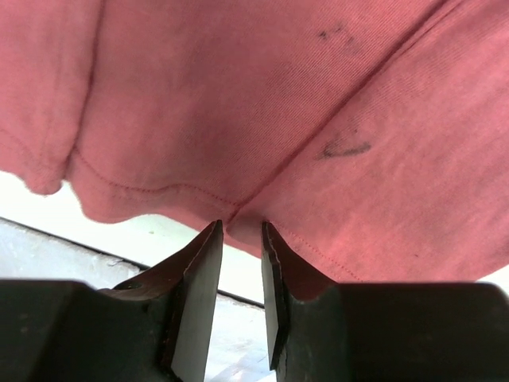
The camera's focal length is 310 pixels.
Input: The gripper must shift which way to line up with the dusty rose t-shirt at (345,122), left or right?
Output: right
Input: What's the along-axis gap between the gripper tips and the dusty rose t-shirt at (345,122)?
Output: approximately 0.3 in
